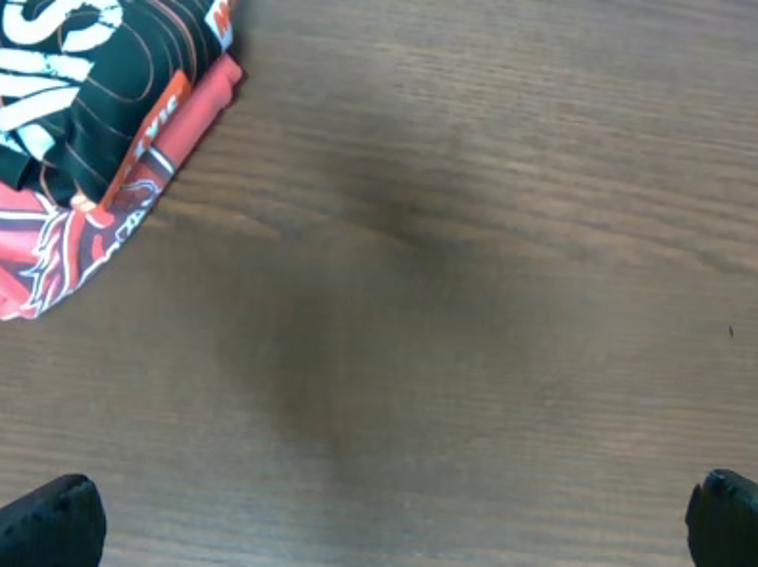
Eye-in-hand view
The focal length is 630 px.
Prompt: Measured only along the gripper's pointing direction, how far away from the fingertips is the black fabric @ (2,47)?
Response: 226 mm.

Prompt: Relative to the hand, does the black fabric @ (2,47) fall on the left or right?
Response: Left.

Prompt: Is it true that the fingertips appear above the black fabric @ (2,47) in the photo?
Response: No.

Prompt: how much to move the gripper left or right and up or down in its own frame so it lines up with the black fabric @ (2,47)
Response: Left 179 mm, then up 46 mm.

